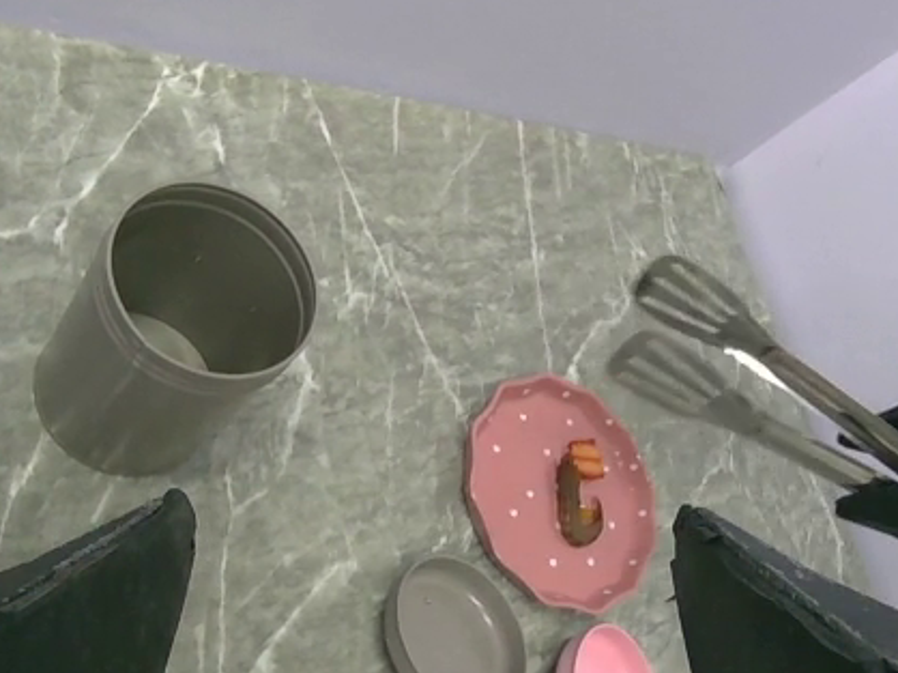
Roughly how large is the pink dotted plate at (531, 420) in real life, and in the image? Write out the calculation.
Actual size: about 18.9 cm
Edge pixels: (559, 379), (559, 605)
Size in pixels = 605 - 379 = 226 px
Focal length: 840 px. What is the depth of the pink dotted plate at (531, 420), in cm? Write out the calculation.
Depth = focal length * actual size / size in pixels = 840 * 18.9 / 226 = 70.2 cm
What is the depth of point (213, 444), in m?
0.535
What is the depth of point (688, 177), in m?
1.001
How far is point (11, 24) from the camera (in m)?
0.549
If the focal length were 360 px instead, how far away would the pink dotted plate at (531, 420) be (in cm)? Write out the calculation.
Depth = focal length * actual size / size in pixels = 360 * 18.9 / 226 = 30.1 cm
